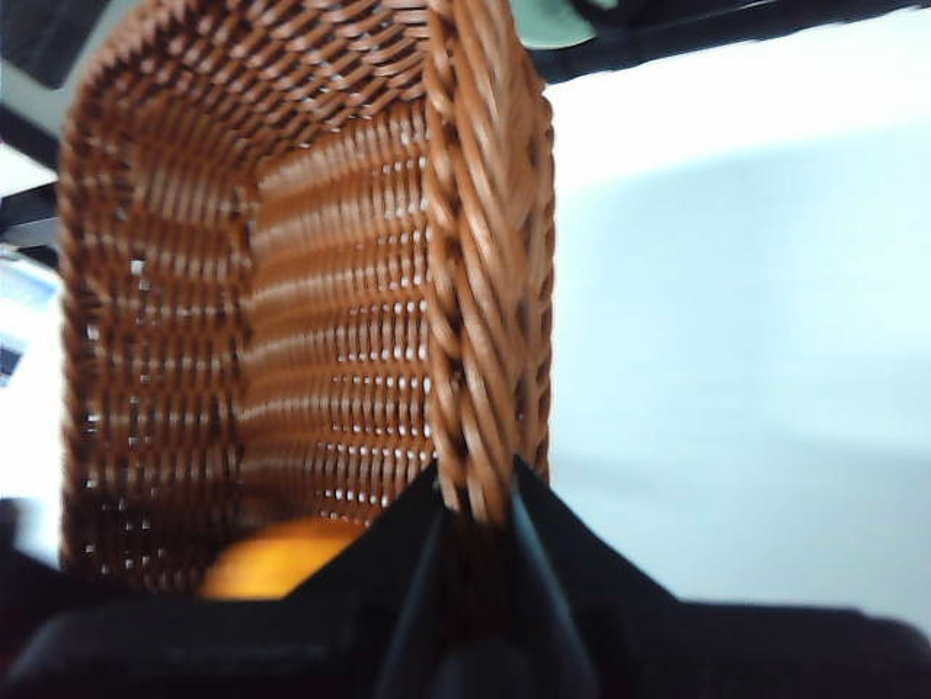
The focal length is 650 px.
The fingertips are 19.7 centimeters off the table.
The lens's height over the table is 30.4 centimeters.
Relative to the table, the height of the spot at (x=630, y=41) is 1.8 centimeters.
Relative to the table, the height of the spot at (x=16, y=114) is 20.5 centimeters.
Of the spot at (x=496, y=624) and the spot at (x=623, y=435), the spot at (x=496, y=624) is higher.
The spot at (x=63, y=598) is 19.4 centimeters above the table.
